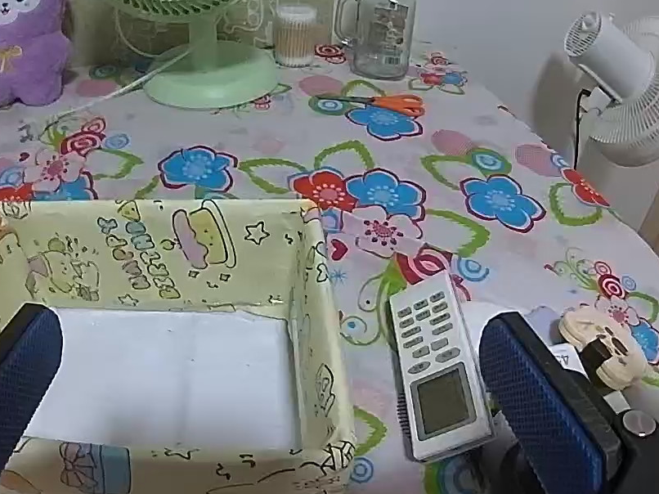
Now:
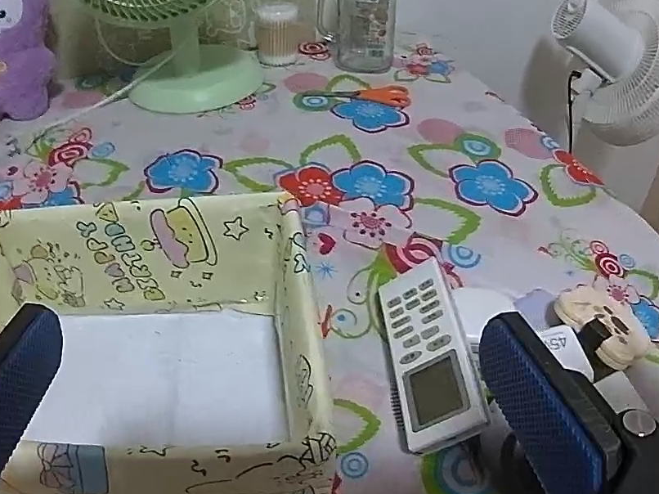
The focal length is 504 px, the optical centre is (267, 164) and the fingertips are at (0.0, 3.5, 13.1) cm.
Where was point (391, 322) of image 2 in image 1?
[401, 332]
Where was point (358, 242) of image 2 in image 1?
[370, 250]
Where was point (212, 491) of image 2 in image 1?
[231, 493]
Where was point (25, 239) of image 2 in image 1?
[43, 231]
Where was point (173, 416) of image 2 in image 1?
[184, 418]
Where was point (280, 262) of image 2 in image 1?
[300, 270]
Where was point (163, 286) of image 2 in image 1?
[180, 285]
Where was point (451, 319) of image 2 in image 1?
[460, 332]
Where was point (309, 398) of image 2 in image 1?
[330, 407]
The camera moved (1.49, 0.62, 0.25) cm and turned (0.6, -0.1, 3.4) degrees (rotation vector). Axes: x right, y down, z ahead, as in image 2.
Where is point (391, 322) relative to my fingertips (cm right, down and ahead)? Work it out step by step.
Match in image 1: (401, 332)
Lens distortion: too large to triangulate
Estimated depth ≈ 29.6 cm
Right of the camera ≈ 7.7 cm
Down from the camera ≈ 9.8 cm
From the fingertips = (right, down, depth) - fingertips = (7.7, 9.8, 29.6) - (0.0, 3.5, 13.1) = (7.7, 6.3, 16.5) cm
Would the fingertips close on that exact spot? no
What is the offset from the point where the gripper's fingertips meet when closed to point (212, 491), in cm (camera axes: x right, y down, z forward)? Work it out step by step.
Match in image 1: (231, 493)
Lens distortion: too large to triangulate
Estimated depth ≈ 16.6 cm
Right of the camera ≈ -2.2 cm
Down from the camera ≈ 12.8 cm
From the fingertips = (right, down, depth) - fingertips = (-2.2, 12.8, 16.6) - (0.0, 3.5, 13.1) = (-2.2, 9.3, 3.5) cm
Would the fingertips close on that exact spot? no
